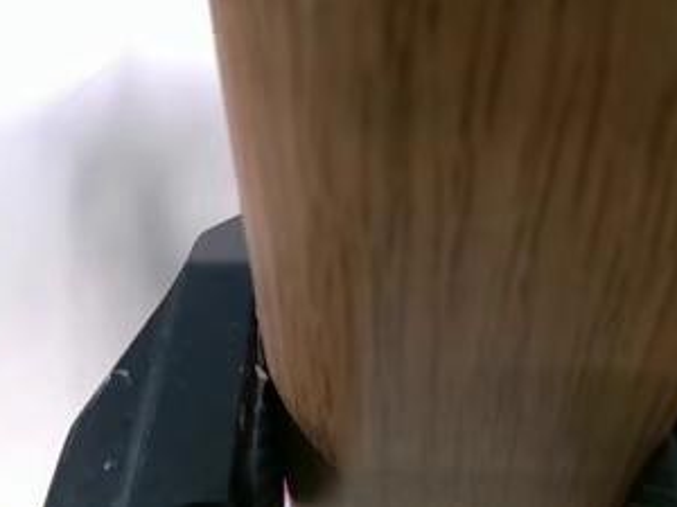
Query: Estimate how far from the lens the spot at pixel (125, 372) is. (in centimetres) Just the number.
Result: 6.7
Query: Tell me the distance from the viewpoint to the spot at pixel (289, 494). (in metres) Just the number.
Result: 0.081
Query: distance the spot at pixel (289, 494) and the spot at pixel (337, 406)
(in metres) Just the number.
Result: 0.021
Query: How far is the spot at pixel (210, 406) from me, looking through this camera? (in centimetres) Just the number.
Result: 6.3
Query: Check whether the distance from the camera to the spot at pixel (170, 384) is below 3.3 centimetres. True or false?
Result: false
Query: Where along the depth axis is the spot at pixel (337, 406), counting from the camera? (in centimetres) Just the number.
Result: 6.3
